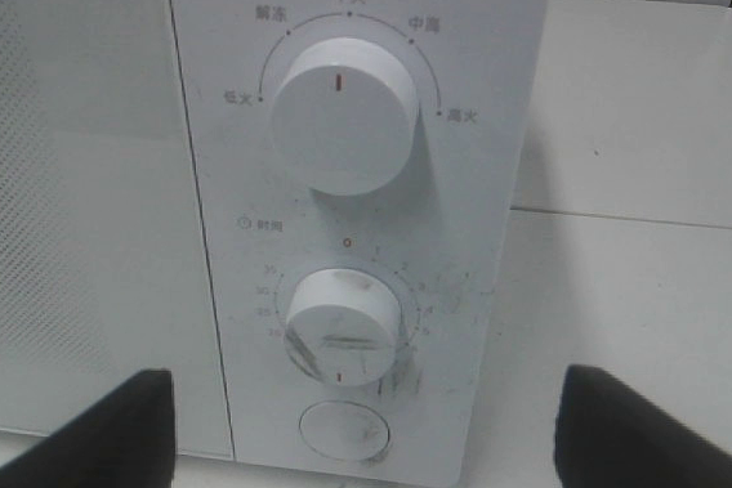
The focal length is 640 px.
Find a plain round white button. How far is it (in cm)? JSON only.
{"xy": [344, 430], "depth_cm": 24.9}
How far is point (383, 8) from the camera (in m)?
0.156
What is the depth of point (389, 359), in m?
0.200
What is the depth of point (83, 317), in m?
0.231
